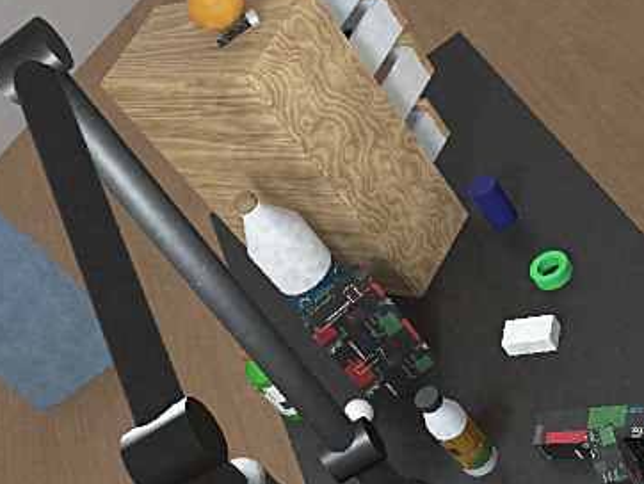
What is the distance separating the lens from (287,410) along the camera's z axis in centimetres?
159.6

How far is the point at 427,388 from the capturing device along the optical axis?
1.32 metres

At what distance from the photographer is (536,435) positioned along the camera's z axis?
1331mm

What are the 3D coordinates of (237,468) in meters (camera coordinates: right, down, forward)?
(-0.066, 0.179, 0.866)

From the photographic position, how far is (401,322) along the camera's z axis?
148.7 centimetres

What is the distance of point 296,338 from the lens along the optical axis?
173.0cm

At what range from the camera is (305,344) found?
1.71 metres

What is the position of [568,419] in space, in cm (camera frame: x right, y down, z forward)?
(28.8, 20.8, 132.3)

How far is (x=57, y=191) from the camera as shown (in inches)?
37.29

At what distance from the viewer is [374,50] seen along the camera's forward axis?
1.55 meters

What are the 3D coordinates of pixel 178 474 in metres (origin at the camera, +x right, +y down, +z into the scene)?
(-0.106, 0.172, 0.808)

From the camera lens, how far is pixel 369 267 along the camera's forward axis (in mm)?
1644
